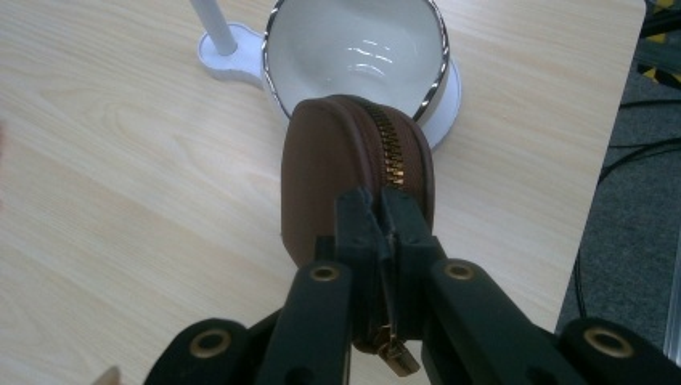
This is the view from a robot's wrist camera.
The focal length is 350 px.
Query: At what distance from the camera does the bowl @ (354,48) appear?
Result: ~28.0 cm
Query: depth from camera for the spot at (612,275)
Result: ~87.4 cm
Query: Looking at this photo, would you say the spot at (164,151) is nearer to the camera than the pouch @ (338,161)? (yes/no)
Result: No
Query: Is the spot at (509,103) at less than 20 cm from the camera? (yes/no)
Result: No
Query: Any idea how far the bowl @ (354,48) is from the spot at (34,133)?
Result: ~31.9 cm
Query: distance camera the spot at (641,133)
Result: ~98.1 cm
